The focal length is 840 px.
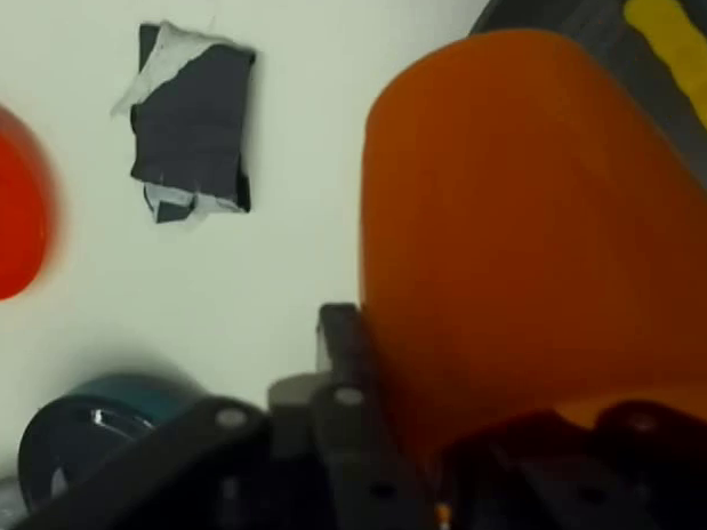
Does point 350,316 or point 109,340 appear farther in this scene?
point 109,340

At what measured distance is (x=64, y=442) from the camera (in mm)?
368

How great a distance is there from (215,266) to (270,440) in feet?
0.764

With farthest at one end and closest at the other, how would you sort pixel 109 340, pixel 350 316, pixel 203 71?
1. pixel 109 340
2. pixel 203 71
3. pixel 350 316

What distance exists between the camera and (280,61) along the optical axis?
30.6 cm

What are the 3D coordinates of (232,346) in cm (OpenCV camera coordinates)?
(-5.2, 3.5, 35.8)

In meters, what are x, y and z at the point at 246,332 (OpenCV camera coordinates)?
(-0.046, 0.029, 0.353)

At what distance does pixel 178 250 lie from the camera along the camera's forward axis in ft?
1.146

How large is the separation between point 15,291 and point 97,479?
0.299 meters

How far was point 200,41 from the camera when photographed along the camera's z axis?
1.016ft

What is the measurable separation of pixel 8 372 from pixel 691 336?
0.360m

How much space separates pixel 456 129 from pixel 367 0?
145 mm

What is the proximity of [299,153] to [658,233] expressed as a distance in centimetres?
19.0

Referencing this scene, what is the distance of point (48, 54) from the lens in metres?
0.334

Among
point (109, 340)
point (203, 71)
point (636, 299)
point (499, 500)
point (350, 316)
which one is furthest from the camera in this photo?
point (109, 340)

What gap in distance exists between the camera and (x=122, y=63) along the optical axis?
32.6cm

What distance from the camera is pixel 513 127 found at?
6.20 inches

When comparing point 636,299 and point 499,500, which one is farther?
point 636,299

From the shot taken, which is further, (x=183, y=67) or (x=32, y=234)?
(x=32, y=234)

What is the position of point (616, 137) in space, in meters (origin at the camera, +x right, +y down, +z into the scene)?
(0.046, -0.023, 0.158)

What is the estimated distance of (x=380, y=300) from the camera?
155 millimetres

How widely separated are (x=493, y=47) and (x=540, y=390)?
75 millimetres

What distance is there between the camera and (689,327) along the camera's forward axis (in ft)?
0.436
